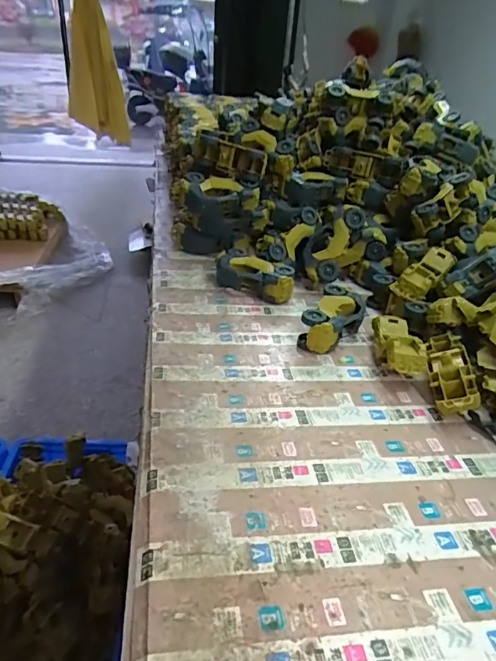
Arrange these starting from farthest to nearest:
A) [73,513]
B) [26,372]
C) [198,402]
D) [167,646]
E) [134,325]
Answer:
[134,325] > [26,372] > [73,513] > [198,402] > [167,646]

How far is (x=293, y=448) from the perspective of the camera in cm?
56.5

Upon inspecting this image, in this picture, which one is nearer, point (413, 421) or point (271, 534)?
point (271, 534)

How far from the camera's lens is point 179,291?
90.6cm

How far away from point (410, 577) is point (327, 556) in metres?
0.077

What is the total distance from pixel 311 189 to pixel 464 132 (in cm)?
45.3

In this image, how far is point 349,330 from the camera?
818 millimetres

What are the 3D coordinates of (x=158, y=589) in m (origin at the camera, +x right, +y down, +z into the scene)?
(-0.078, 0.225, 0.403)

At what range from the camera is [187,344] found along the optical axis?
2.459 ft

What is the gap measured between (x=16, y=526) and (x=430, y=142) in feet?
4.020

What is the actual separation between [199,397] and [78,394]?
4.103ft

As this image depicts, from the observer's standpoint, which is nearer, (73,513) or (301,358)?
(301,358)

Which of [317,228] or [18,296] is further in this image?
[18,296]

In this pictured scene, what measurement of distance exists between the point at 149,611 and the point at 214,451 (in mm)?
191

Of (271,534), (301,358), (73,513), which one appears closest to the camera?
(271,534)

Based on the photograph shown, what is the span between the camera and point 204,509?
0.477 meters

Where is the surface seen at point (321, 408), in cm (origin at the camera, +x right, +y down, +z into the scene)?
(10.1, 10.7, 63.5)

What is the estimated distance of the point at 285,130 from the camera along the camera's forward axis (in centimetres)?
115.7

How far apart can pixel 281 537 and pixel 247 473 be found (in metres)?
0.085

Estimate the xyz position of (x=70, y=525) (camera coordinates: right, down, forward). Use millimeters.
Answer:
(-360, 396, 943)

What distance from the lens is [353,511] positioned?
0.491m

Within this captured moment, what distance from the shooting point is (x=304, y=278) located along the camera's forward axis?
0.980 metres

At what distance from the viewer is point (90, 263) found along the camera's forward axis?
2.690m
